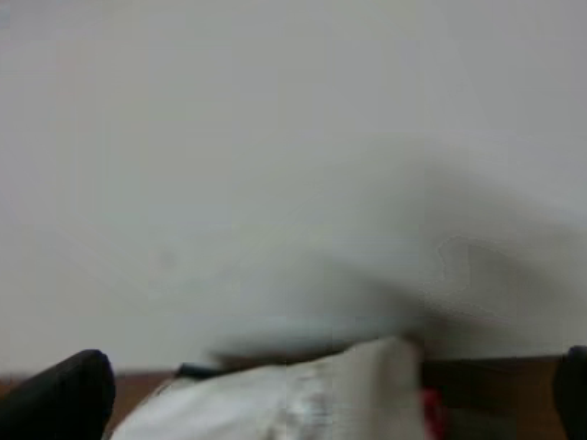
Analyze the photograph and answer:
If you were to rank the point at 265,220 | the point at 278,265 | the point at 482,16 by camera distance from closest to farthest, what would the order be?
the point at 482,16
the point at 265,220
the point at 278,265

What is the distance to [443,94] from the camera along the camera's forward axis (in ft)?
0.742

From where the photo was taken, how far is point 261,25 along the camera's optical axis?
0.220 metres

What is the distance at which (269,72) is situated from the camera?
237 millimetres

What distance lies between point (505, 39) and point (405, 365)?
0.185 m

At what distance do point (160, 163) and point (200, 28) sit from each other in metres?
0.098

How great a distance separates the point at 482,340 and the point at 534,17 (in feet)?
0.870

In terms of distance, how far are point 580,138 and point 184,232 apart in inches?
10.13

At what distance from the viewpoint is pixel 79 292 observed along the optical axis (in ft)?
1.402

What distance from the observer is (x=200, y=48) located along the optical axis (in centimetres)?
23.5

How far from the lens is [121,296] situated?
420mm

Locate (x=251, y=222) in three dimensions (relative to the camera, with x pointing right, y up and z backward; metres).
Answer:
(-0.028, -0.001, -0.321)

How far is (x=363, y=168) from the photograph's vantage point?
27.0 centimetres

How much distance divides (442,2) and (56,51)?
0.196 metres

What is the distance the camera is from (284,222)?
1.035 ft

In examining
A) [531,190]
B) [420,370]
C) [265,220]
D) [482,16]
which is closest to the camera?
[482,16]

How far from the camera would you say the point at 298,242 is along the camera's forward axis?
0.328 m

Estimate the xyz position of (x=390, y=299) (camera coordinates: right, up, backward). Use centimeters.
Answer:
(7.5, -6.2, -35.7)

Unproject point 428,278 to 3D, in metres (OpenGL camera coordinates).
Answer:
(0.097, -0.042, -0.331)

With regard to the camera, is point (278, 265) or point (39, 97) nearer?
point (39, 97)

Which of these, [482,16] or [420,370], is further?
[420,370]

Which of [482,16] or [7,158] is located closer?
[482,16]

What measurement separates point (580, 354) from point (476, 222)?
0.210m
